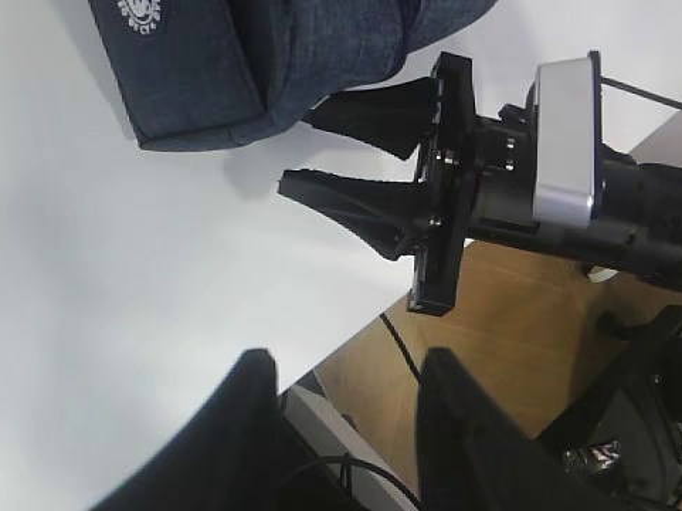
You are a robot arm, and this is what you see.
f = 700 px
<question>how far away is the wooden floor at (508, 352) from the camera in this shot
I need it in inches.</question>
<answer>about 62.1 in</answer>
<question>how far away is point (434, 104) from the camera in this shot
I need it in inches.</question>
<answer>about 12.3 in</answer>
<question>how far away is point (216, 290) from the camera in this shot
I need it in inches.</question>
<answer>about 15.6 in</answer>
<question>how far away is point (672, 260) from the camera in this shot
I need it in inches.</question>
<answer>about 11.8 in</answer>
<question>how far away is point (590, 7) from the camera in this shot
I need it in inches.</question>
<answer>about 22.0 in</answer>
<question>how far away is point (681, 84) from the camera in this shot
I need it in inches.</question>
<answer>about 24.7 in</answer>
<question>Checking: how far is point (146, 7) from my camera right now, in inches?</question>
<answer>about 11.4 in</answer>
